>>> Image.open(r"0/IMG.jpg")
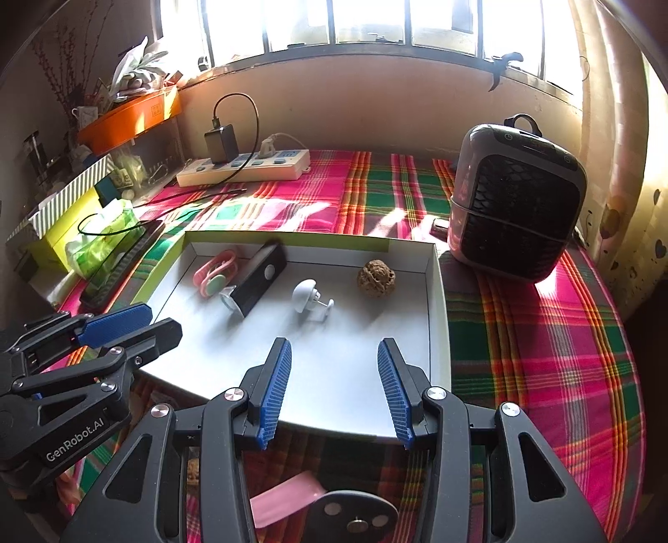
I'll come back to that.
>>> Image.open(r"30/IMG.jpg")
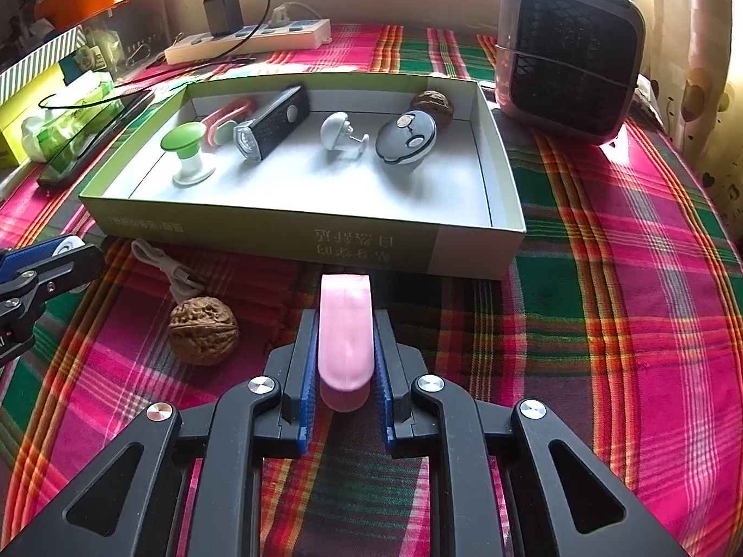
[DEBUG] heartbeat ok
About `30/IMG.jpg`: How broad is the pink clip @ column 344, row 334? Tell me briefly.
The pink clip @ column 344, row 334: about 1.8 cm.
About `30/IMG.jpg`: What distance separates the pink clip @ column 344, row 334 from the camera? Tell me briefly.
Approximately 10.4 cm.
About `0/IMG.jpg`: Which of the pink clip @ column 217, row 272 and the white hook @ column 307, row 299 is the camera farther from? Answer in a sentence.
That's the pink clip.
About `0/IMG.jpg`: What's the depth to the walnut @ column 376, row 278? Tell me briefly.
Looks like 18.8 cm.
